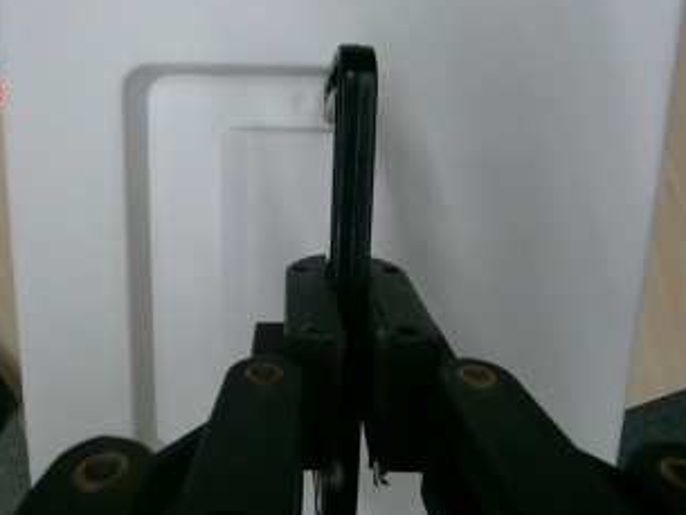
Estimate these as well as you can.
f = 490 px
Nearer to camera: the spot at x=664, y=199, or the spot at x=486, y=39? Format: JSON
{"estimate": "spot at x=486, y=39"}
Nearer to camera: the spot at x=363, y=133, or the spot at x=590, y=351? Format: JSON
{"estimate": "spot at x=363, y=133"}
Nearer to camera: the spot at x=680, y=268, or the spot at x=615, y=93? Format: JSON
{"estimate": "spot at x=615, y=93"}
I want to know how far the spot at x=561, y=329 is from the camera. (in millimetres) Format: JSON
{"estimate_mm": 175}
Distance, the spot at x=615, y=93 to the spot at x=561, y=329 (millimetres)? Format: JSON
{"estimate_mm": 77}
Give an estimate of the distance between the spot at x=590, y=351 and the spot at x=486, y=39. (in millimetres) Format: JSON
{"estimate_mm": 110}
